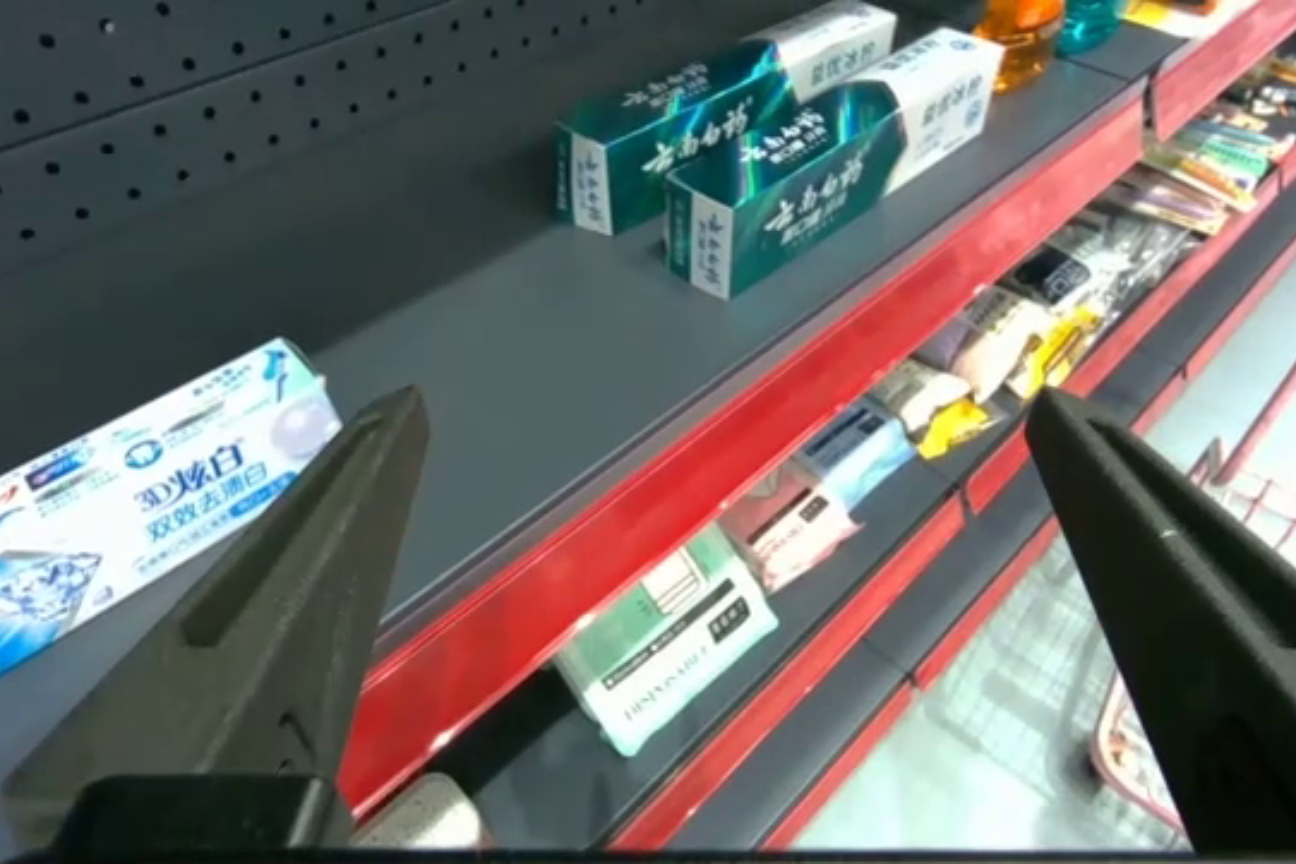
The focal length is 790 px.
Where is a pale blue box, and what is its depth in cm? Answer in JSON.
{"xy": [111, 510], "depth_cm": 24.9}
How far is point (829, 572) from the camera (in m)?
0.746
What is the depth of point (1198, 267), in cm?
104.7
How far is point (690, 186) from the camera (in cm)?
32.9
